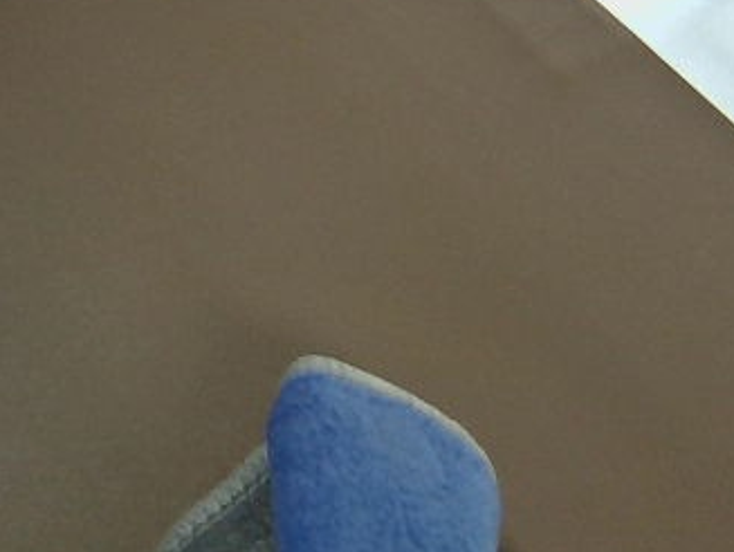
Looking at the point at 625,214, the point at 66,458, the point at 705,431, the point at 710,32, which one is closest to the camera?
the point at 66,458

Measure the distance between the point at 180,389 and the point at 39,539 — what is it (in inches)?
1.90

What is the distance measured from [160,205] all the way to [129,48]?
5.7 cm

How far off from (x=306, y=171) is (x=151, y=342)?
0.067m

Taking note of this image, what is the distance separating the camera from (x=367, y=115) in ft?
1.006

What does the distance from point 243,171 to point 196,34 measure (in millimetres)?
52

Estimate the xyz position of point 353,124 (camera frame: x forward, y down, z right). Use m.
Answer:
(0.305, -0.045, -0.004)

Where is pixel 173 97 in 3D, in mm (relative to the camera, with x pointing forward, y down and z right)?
(302, -53, -57)

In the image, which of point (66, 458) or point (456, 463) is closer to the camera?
point (456, 463)

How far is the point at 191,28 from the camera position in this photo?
12.36 inches

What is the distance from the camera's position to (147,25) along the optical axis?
31.3 cm

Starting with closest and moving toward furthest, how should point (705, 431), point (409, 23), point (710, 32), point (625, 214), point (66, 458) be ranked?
1. point (66, 458)
2. point (705, 431)
3. point (625, 214)
4. point (409, 23)
5. point (710, 32)

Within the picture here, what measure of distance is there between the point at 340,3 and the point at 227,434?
144 millimetres

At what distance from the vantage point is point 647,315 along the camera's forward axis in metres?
0.288

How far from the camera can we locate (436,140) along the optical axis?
305 millimetres

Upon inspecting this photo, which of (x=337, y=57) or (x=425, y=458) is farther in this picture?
(x=337, y=57)

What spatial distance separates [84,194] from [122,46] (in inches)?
2.11

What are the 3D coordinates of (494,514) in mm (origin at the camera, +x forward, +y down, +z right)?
(203, 45, 24)

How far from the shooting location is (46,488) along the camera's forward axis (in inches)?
9.74

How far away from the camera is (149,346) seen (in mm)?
266

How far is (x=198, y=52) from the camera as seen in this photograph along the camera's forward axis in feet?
1.017

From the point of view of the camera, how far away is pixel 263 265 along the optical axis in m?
0.281

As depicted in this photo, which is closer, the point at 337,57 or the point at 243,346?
the point at 243,346
